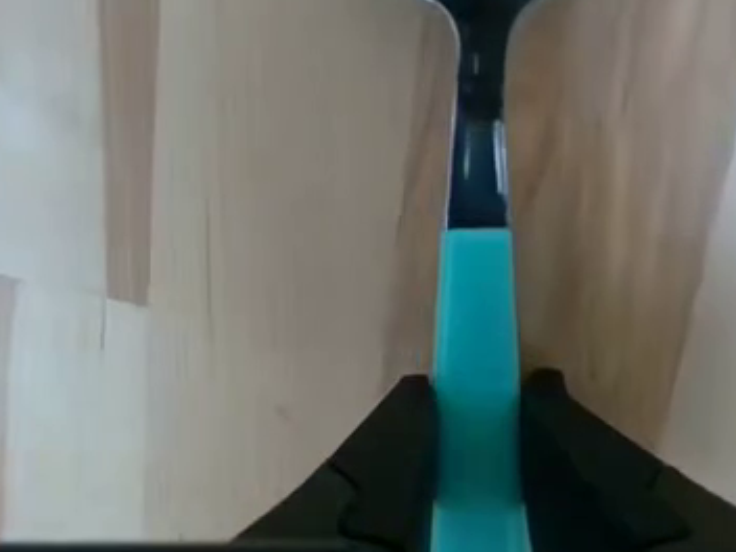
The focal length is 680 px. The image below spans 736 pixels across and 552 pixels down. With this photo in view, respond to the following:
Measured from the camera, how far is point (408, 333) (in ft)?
0.352

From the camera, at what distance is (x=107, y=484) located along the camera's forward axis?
0.129 m

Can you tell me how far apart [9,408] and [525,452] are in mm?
96

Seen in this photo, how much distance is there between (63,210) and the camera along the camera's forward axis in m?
0.115

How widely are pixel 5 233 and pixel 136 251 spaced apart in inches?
0.95

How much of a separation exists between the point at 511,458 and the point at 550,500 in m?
0.010

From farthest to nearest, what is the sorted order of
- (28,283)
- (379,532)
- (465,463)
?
(28,283), (465,463), (379,532)

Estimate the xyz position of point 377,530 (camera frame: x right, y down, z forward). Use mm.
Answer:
(1, 23, 61)

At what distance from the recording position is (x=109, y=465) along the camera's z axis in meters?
0.128

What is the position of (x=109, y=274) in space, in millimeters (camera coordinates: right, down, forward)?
(-43, 0, 117)

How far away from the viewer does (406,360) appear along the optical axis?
0.357ft

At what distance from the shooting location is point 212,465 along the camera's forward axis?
0.123m

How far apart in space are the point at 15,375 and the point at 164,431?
2.9 centimetres

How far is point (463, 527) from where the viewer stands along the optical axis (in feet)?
0.288

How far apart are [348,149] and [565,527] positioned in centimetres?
5.8

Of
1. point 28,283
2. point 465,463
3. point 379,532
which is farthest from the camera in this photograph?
point 28,283

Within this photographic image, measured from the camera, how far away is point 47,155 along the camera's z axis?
0.372ft

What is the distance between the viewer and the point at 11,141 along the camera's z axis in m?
0.114

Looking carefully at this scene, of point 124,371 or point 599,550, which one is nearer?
point 599,550

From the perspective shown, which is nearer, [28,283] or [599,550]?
[599,550]

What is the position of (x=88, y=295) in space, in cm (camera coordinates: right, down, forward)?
(-4.8, 0.3, 11.9)
